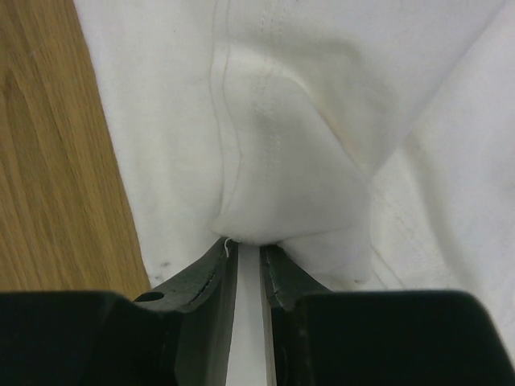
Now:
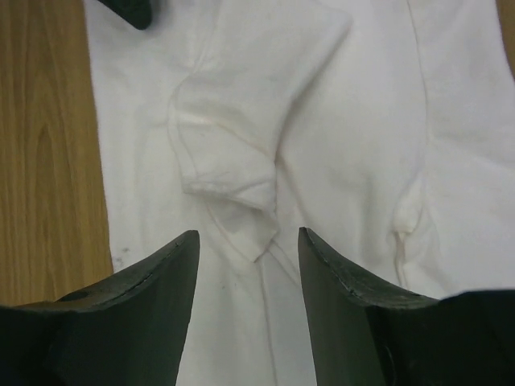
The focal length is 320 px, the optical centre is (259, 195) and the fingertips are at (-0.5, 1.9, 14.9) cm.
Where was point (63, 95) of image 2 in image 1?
[27, 20]
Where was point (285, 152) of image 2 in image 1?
[421, 129]
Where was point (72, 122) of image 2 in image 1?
[50, 68]
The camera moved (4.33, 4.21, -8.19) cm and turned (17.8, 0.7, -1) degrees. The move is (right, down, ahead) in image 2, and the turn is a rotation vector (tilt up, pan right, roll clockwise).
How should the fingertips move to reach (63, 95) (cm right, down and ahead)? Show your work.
Same point in image 1: (27, 20)
Lens distortion: small
With the camera's turn undone = (27, 20) rotated by (-17.8, -0.7, 1) degrees = (49, 129)
Shift in y = 129 - 95 = 34 px
Pixels from centre = 129 - 195 = -66 px
Depth = (focal length × move down - pixels from centre × move ahead) / shift = (320 × 4.21 - (-66) × (-8.19)) / 34 = (1347.2 - 540.54) / 34 = 806.66 / 34 = 23.7 cm
Right of the camera ≈ -14.7 cm
Down from the camera ≈ -7.6 cm
Offset = (right, down, depth) - fingertips = (-14.7, -7.6, 23.7) - (-0.5, 1.9, 14.9) = (-14.2, -9.5, 8.8) cm
If I closed now, would that point be between the fingertips? no
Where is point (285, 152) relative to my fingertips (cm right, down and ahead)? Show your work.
Same point in image 1: (421, 129)
Lens distortion: small
With the camera's turn undone = (421, 129) rotated by (-17.8, -0.7, 1) degrees = (414, 232)
Shift in x = 414 - 285 = 129 px
Pixels from centre = 414 - 259 = 155 px
Depth = (focal length × move right - pixels from centre × move ahead) / shift = (320 × 4.33 - 155 × (-8.19)) / 129 = (1385.6 - (-1269.45)) / 129 = 2655.05 / 129 = 20.6 cm
Right of the camera = (x - centre x) × depth / focal length = (285 - 259) × 20.6 / 320 = 1.7 cm
Down from the camera = (y - centre y) × depth / focal length = (152 - 195) × 20.6 / 320 = -2.8 cm
Offset = (right, down, depth) - fingertips = (1.7, -2.8, 20.6) - (-0.5, 1.9, 14.9) = (2.2, -4.7, 5.7) cm
If I closed now, would that point be between the fingertips? no
